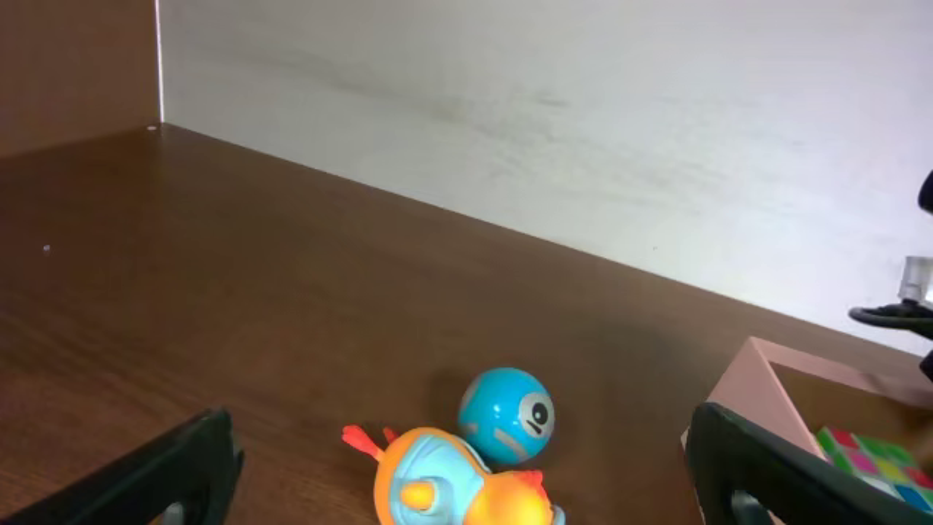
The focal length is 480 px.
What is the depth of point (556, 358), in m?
0.410
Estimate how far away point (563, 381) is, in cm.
38.5
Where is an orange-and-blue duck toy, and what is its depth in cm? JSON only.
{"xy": [439, 489], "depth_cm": 22.0}
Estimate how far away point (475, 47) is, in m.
0.553
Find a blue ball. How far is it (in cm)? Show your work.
Pixel: (506, 407)
Opposite edges: (466, 395), (548, 436)
Apparent span = sqrt((548 - 466)**2 + (436 - 395)**2) = 92 px
Actual span ~ 5.3 cm
Distance from the camera = focal length * actual span / apparent span = 480 * 5.3 / 92 = 27.7 cm
